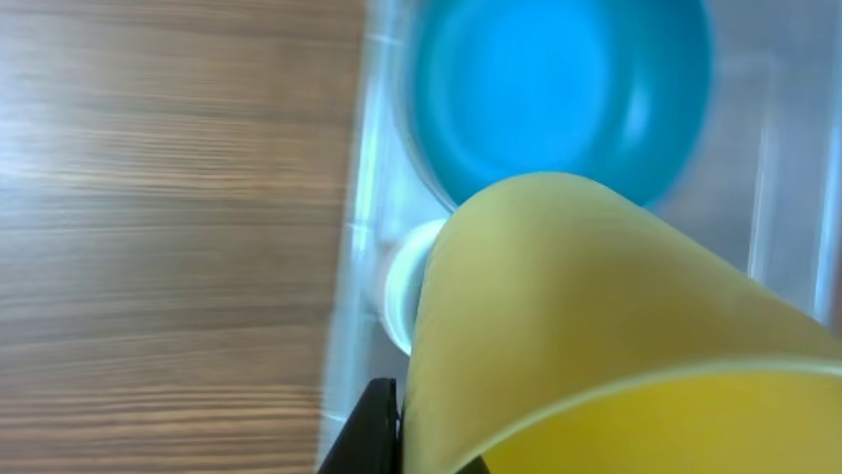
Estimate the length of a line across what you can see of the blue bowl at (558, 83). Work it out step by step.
Physical size ≈ 18.8 cm
Opposite edges: (411, 60), (710, 60)
Size in the image = 710 - 411 = 299 px
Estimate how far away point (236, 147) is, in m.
0.339
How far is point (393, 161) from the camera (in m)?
0.363
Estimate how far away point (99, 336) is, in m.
0.319
